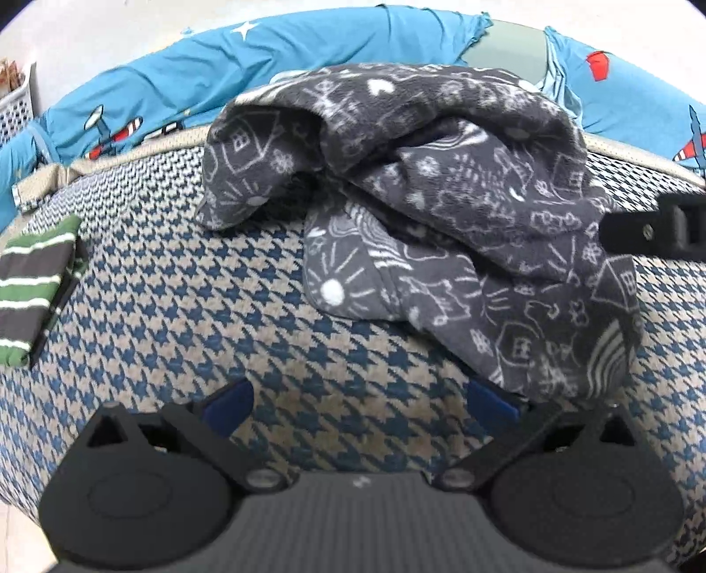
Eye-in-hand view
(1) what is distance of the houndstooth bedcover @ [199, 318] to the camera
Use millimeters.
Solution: 223 millimeters
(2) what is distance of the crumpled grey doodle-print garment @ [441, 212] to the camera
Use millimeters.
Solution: 171 millimeters
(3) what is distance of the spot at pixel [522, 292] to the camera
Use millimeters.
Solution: 207 millimeters
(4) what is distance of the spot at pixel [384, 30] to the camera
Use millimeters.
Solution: 334 millimeters
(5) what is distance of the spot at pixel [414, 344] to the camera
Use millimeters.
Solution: 204 millimeters
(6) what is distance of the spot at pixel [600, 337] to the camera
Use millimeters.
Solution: 166 millimeters
